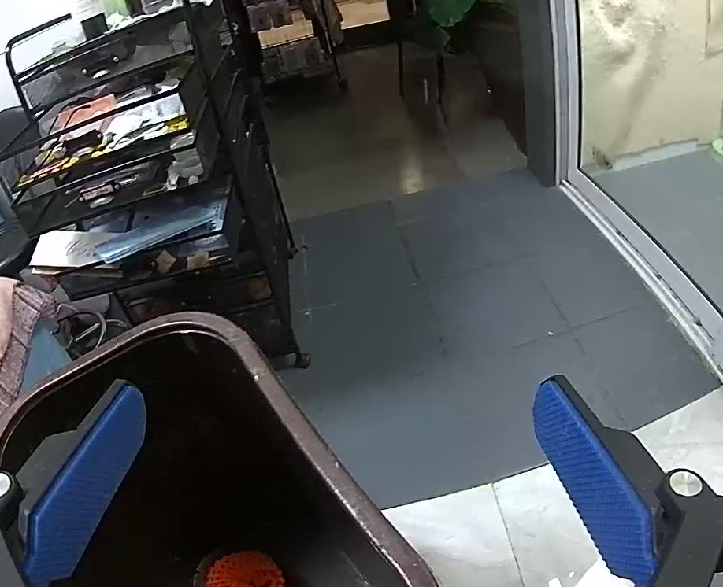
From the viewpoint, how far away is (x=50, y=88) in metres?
0.65

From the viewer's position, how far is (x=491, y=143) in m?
1.91

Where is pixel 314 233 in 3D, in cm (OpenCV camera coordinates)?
(-15.2, -19.6, 156.8)

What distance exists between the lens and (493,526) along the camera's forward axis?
2.427 feet

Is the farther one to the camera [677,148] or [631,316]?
[677,148]

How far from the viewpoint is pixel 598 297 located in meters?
1.11

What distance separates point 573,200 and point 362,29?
9.440 ft

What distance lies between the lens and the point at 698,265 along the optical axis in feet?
3.33

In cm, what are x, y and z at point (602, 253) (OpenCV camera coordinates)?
(66.6, -9.7, 121.7)

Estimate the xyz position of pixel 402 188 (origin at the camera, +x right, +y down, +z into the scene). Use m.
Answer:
(0.150, -0.382, 1.740)

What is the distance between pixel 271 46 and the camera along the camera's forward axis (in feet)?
9.53

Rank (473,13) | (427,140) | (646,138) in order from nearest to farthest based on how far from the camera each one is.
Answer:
1. (646,138)
2. (473,13)
3. (427,140)

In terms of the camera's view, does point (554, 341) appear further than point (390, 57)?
No

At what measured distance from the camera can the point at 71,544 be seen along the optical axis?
0.229ft

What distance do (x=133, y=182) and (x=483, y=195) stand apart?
3.968ft

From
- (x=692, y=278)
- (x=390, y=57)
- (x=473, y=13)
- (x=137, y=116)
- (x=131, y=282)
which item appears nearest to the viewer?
(x=137, y=116)

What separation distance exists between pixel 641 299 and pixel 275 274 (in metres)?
0.88

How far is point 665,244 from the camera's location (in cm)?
110.1

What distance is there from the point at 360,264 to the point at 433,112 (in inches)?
49.69

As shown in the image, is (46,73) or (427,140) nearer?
(46,73)

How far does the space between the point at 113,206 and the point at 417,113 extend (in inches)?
78.83

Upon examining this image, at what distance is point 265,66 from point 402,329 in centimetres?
254.7

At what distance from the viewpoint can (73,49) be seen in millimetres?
609
